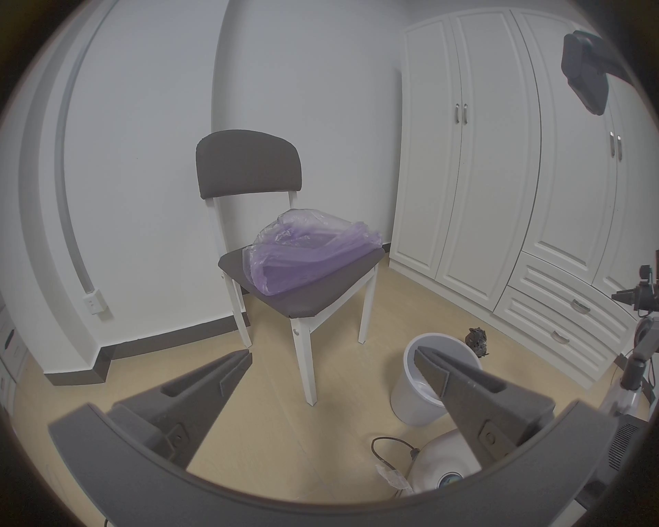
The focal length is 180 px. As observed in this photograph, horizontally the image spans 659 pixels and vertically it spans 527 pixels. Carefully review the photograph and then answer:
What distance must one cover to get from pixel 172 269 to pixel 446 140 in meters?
1.395

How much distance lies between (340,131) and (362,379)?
1.284 m

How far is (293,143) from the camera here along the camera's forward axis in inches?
33.05

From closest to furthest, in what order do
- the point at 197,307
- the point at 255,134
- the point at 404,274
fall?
1. the point at 255,134
2. the point at 197,307
3. the point at 404,274

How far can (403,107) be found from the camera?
2.743 feet

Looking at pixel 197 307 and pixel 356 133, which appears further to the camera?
pixel 356 133

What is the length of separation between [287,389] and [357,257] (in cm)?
50.9

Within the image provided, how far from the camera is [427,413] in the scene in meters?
0.326

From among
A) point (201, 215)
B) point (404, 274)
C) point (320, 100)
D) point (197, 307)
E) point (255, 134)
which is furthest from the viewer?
point (404, 274)

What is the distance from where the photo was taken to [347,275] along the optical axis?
0.393 metres

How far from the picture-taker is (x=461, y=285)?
0.868 m

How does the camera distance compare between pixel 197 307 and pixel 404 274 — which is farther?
pixel 404 274

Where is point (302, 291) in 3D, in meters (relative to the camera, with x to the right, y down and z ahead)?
(-0.051, 0.051, 0.333)

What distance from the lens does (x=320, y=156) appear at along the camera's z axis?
94.7 centimetres

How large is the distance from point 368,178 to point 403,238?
49.3 cm

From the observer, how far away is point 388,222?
4.800 ft

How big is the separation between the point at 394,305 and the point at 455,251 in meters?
0.459

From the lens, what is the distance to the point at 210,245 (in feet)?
1.903

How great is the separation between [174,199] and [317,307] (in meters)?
0.604

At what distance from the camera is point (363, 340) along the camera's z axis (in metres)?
0.717

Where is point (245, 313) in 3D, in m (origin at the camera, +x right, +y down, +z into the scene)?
(-0.387, 0.231, 0.771)

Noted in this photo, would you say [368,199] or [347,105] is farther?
[368,199]

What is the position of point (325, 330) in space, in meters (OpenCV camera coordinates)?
(-0.015, 0.307, 0.794)
